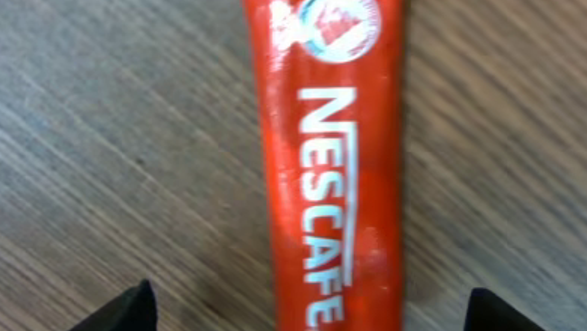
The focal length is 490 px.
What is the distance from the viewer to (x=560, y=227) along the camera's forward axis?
10.7 centimetres

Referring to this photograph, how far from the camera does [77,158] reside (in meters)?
0.111

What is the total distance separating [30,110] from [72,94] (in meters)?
0.011

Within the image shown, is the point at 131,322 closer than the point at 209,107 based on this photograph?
Yes

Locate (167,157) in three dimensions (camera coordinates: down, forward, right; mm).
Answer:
(-2, 109, -28)

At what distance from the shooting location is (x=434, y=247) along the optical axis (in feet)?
0.359

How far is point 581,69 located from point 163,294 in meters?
0.105

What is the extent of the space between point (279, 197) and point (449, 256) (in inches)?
1.63

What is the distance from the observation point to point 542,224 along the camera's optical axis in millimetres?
107

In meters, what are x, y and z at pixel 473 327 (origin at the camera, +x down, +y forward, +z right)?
(0.030, 0.091, 0.033)

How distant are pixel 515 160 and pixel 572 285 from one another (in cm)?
3.2

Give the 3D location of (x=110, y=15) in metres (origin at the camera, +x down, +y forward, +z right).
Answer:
(-0.032, 0.103, -0.039)

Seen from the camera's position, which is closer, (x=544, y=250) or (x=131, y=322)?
(x=131, y=322)

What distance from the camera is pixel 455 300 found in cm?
11.2

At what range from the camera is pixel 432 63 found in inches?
3.97

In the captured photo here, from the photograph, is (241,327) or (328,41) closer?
(328,41)

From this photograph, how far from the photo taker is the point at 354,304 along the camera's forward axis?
0.105m

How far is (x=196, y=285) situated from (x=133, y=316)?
2.9cm

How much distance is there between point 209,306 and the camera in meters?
0.116

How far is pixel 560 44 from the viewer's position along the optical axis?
9.9 centimetres
